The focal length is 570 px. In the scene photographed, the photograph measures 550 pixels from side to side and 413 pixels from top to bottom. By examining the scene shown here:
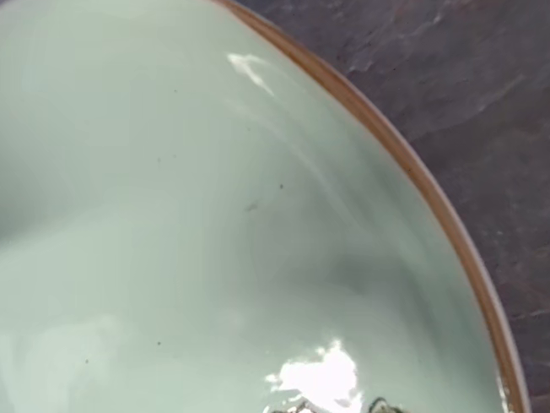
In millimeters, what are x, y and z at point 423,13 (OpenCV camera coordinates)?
(32, -38, 122)

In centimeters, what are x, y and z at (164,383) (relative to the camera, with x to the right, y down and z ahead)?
(-3.1, 4.7, 15.9)

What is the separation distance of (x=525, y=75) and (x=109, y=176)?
0.101 metres

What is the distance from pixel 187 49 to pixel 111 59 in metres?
0.021

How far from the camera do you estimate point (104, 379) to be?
17.1 centimetres

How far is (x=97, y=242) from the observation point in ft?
0.522

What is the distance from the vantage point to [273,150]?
4.81 inches

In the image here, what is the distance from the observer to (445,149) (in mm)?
124

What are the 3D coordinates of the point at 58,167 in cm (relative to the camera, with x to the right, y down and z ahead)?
(-5.7, -0.9, 15.5)

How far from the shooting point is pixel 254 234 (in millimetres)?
132

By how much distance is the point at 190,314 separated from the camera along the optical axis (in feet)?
0.490

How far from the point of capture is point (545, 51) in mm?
112

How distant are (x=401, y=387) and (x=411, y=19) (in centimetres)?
7.4

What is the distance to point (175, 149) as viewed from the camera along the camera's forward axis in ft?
0.447

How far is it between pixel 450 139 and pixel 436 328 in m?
0.040

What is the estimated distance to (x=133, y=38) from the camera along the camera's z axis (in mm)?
125

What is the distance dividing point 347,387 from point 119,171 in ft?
0.247

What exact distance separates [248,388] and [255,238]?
3.9 cm
